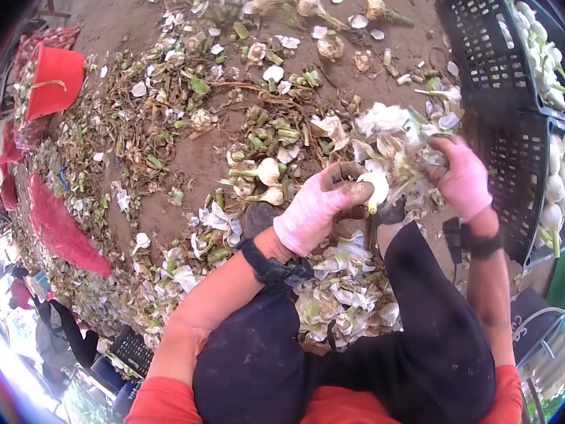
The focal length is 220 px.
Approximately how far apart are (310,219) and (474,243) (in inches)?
9.28

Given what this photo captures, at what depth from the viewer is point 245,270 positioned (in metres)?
0.251

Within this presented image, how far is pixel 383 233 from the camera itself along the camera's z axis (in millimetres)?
398

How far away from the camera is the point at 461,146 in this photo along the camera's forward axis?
21.3 centimetres

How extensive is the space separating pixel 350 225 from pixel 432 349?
1.100 ft

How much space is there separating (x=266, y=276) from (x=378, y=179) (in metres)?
0.176

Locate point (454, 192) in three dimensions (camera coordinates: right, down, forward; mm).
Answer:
(224, -25, 219)

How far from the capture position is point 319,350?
38.3 centimetres

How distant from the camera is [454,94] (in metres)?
0.294

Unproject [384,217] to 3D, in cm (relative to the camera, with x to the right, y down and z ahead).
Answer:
(19.3, 1.2, 38.0)

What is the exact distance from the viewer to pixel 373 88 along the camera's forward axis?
35.2cm

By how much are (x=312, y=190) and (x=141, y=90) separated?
1.549 ft

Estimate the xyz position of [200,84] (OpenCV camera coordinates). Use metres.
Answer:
(-0.176, -0.267, 0.379)

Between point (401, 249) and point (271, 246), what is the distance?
212mm

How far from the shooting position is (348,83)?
0.356m

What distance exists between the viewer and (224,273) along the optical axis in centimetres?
25.3

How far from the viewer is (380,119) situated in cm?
25.6

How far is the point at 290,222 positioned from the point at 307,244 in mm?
37
